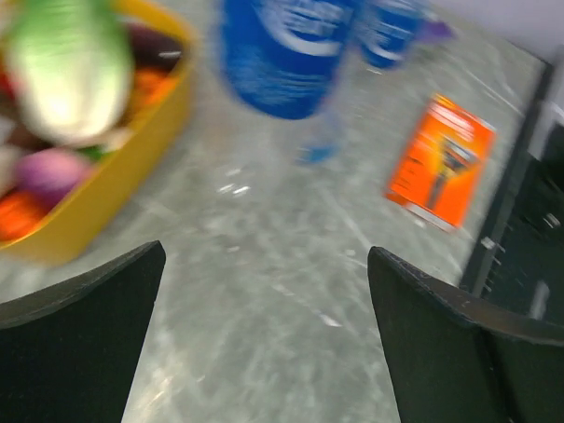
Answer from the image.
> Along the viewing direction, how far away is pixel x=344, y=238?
Roughly 45.8 centimetres from the viewpoint.
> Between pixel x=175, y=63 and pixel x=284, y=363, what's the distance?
approx 35.1 centimetres
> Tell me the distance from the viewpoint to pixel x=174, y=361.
Looks like 37.7 centimetres.
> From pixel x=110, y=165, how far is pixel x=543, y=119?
It comes to 63.6 centimetres.
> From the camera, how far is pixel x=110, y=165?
33.4 centimetres.
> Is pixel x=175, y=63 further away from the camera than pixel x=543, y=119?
no
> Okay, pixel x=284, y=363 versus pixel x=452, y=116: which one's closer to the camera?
That's pixel x=284, y=363.
